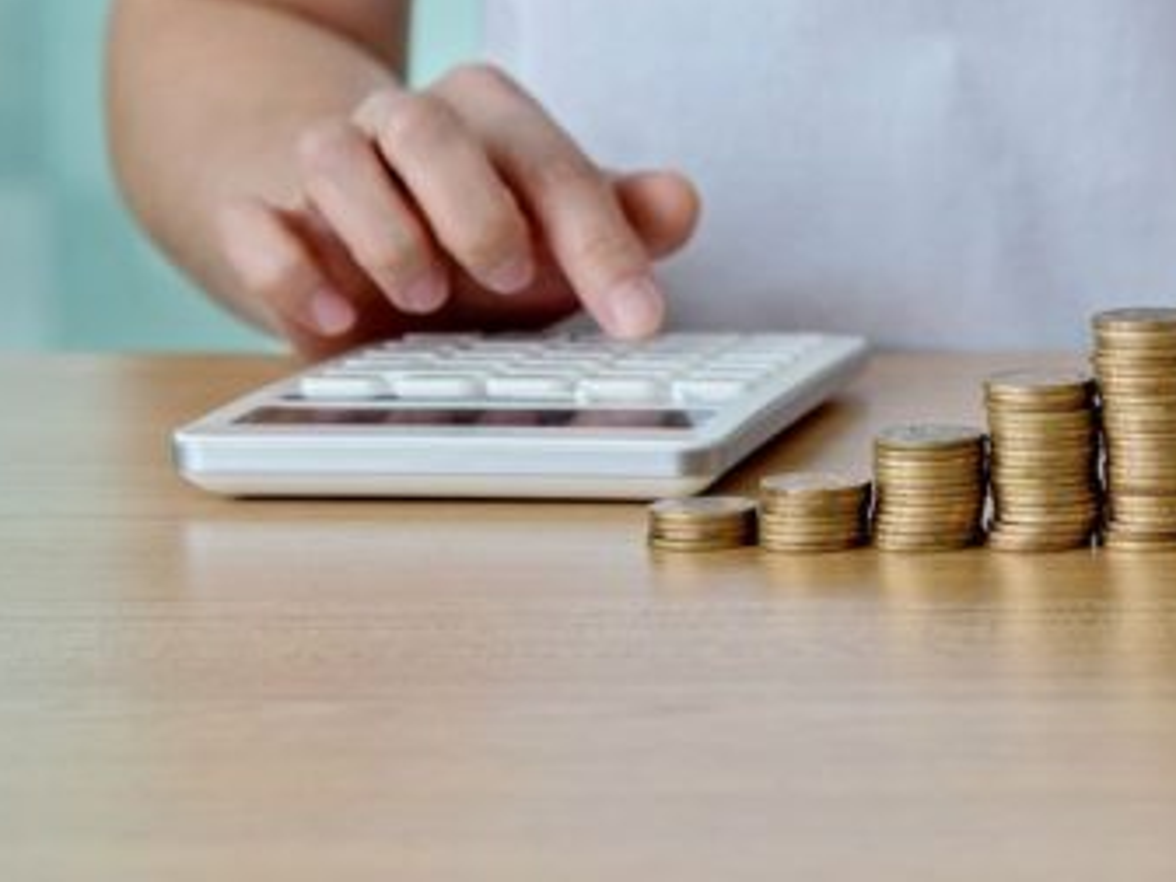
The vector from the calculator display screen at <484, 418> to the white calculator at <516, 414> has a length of 6mm.
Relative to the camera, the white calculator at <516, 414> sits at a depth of 1014mm.
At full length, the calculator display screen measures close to 87mm.
